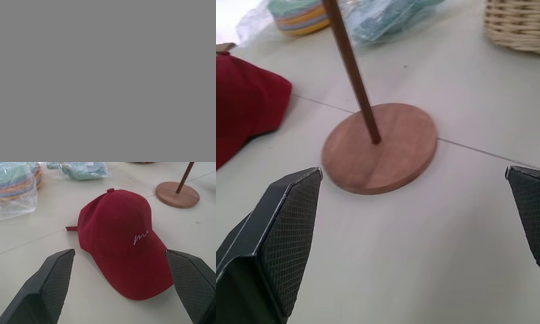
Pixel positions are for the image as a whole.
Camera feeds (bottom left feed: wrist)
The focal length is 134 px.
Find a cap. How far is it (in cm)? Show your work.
Pixel: (123, 241)
Edge pixels: (102, 194), (144, 299)
Apparent size = √((144 − 102)² + (299 − 194)²) = 113 px
Actual size ≈ 19.4 cm
Depth = focal length × actual size / apparent size = 134 × 19.4 / 113 = 23.0 cm
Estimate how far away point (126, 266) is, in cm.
23.3
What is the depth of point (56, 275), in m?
0.070
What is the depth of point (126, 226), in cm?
21.2
